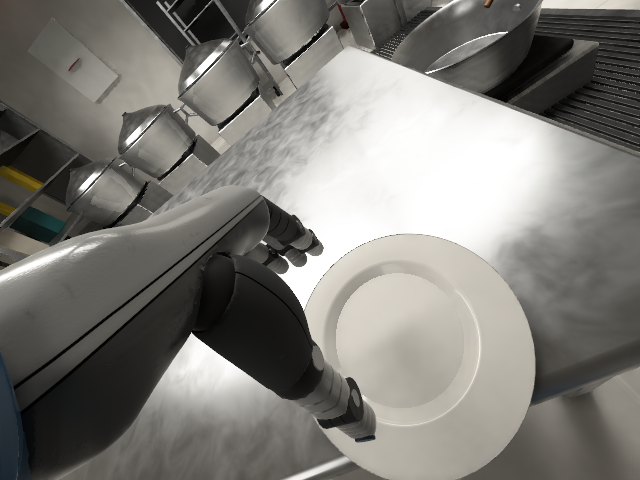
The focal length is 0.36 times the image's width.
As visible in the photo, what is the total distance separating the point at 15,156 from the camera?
11.307 ft

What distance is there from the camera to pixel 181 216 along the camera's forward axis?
0.101 metres

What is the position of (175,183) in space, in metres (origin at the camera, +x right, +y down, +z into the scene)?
(-2.053, -0.803, 3.538)

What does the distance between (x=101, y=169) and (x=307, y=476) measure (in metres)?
4.324

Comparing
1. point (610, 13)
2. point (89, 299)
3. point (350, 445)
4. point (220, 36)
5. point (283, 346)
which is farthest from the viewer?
point (220, 36)

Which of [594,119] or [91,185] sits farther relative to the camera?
[91,185]

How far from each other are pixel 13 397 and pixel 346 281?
0.326 meters

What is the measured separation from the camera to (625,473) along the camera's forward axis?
64.3 cm

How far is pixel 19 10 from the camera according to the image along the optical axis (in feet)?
11.121

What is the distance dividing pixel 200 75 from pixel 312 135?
271.4 cm

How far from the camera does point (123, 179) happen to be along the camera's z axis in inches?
135.51

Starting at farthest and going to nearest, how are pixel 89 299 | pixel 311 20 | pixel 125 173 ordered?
pixel 125 173, pixel 311 20, pixel 89 299

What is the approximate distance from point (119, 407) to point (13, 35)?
20.483 feet

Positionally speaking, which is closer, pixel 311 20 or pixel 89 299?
pixel 89 299

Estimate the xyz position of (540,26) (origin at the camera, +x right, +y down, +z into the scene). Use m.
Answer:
(1.425, -1.380, 1.610)

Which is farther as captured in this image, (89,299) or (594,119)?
(594,119)

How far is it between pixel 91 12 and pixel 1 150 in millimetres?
2287

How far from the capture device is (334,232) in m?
0.449

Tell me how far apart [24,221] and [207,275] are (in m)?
4.685

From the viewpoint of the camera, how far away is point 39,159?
11.982ft

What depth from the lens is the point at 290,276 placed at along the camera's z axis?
451mm

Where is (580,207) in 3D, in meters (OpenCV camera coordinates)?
(0.275, -0.034, 0.263)

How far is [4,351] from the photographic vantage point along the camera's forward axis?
5.2 cm
